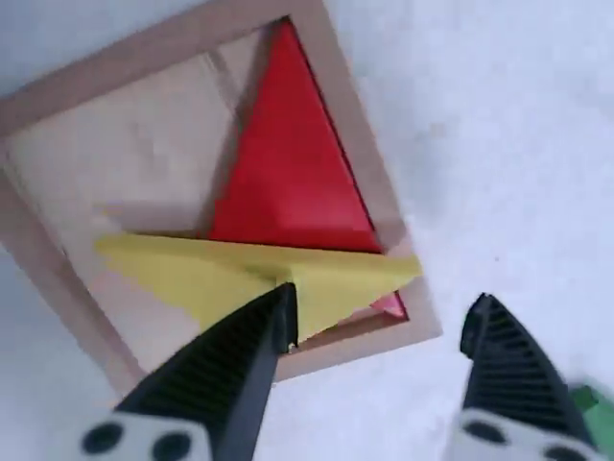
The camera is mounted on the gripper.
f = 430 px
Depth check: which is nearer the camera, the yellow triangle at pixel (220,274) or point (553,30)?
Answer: Point (553,30)
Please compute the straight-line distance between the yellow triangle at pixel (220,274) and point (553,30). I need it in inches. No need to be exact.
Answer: 5 inches
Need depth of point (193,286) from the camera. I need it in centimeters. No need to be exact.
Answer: 15 centimeters
